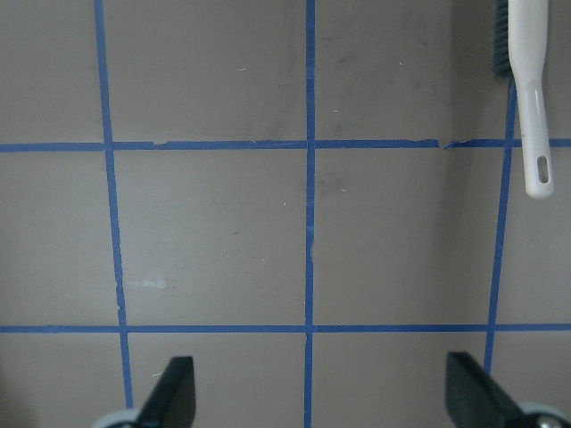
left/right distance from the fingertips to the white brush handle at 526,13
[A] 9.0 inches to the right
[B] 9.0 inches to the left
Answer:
A
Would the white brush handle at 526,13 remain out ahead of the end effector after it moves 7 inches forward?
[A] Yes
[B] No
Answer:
A
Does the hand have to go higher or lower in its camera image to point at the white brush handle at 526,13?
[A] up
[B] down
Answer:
A
